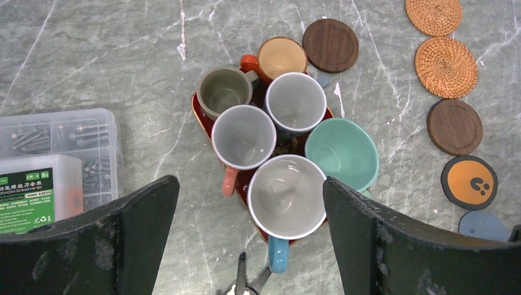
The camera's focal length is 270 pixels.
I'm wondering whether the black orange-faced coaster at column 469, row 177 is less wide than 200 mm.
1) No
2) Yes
2
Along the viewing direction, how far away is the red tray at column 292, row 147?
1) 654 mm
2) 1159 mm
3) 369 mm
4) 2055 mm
3
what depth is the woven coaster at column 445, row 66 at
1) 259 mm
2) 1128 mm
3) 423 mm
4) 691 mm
3
